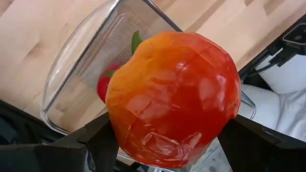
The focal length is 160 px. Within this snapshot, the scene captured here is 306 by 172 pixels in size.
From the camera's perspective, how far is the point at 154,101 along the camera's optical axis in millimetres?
69

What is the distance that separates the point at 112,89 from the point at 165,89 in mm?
29

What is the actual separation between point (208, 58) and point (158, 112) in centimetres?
3.4

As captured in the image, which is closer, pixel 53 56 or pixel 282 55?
pixel 53 56

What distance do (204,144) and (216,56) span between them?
0.044 meters

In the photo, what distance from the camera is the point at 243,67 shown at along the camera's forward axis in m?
0.318

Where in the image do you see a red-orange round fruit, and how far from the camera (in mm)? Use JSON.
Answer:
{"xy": [172, 98], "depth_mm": 69}

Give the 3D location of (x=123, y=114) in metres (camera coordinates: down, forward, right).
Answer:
(0.013, 0.075, -0.015)

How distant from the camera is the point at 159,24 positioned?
240mm

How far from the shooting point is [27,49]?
0.691 feet

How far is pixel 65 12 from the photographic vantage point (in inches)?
8.00

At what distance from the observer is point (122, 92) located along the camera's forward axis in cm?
7.5

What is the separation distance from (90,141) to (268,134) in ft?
0.245

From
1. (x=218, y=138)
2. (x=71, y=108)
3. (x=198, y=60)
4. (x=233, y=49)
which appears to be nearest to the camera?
(x=198, y=60)

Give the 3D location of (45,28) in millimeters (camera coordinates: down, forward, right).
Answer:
(-79, 205, -146)

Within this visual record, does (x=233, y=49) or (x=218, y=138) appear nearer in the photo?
(x=218, y=138)

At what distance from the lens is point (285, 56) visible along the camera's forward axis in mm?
278

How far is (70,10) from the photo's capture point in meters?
0.203

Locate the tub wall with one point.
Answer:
(85, 53)
